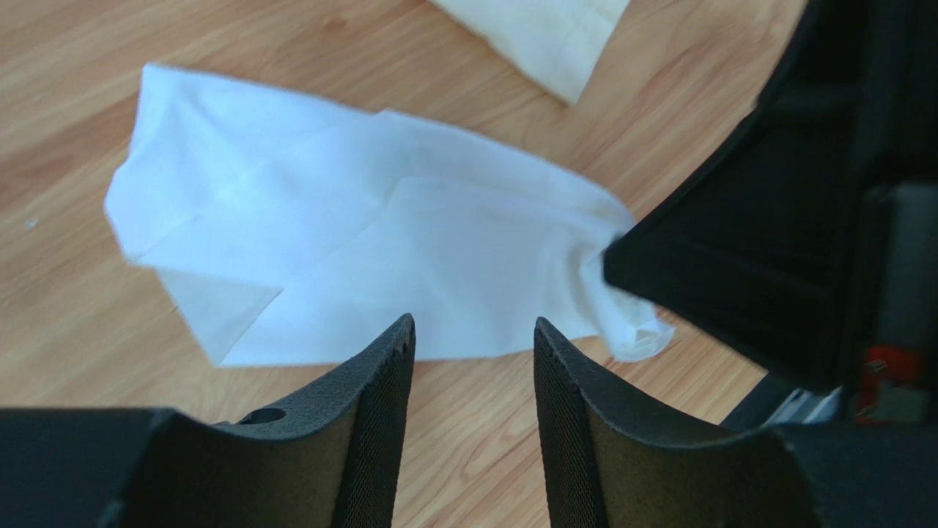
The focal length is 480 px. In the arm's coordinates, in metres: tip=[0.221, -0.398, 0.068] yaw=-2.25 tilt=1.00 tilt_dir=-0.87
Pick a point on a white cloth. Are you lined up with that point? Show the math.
White cloth: at (320, 217)
Where the gripper would land, going straight down: (435, 325)
Error right in the picture: about -0.048 m
Error up in the picture: about 0.042 m
Picture right, in the arm's axes = (cos(yaw), sin(yaw)) = (cos(-2.25), sin(-2.25)) = (-0.628, -0.778)
Picture up, in the arm's axes = (-sin(yaw), cos(yaw)) = (0.778, -0.628)
Move = error right * picture right + error up * picture up = -0.048 * (-0.628, -0.778) + 0.042 * (0.778, -0.628) = (0.063, 0.011) m
Target = tip + move = (0.221, -0.398) + (0.063, 0.011) = (0.284, -0.387) m
Length of the move = sqrt(0.063^2 + 0.011^2) = 0.064 m
Lined up (within 0.02 m)? 0.064 >= 0.02, so no
